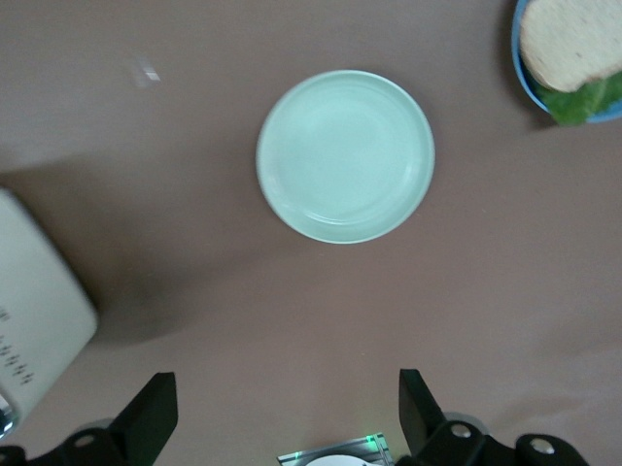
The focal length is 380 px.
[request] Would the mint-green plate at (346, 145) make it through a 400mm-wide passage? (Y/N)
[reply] Y
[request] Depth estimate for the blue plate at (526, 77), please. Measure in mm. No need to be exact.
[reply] 395mm
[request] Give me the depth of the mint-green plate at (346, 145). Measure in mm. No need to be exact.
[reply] 436mm
